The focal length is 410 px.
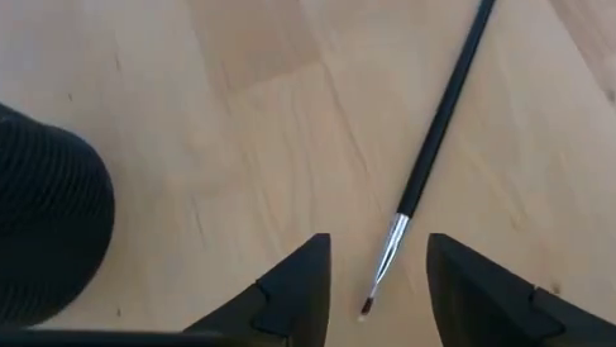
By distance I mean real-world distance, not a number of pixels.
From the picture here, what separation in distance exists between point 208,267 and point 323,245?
74mm

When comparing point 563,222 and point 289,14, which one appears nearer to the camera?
point 563,222

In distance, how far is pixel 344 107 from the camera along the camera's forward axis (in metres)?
0.17

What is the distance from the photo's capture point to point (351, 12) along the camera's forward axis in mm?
179

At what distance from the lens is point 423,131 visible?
0.526ft

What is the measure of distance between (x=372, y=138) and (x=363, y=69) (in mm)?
31

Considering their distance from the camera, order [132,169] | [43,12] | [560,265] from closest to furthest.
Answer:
1. [560,265]
2. [132,169]
3. [43,12]

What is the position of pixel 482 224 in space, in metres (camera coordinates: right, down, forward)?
(0.065, 0.019, 0.148)

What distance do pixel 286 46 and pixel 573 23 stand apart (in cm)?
12.2

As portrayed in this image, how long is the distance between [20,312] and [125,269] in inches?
1.33

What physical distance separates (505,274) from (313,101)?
110 millimetres

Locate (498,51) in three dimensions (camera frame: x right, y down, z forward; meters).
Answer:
(0.079, -0.051, 0.166)

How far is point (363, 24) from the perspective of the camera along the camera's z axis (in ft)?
0.58

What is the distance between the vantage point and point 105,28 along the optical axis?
0.19 meters

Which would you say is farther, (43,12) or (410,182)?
(43,12)

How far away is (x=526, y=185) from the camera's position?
0.15 metres

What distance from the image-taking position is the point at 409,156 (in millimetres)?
158

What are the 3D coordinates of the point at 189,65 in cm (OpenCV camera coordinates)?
(-5.1, -4.6, 18.0)

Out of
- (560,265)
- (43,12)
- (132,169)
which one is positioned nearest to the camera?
(560,265)

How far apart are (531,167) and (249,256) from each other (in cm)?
11.2

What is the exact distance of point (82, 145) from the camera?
16.8cm

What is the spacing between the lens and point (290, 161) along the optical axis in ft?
0.54
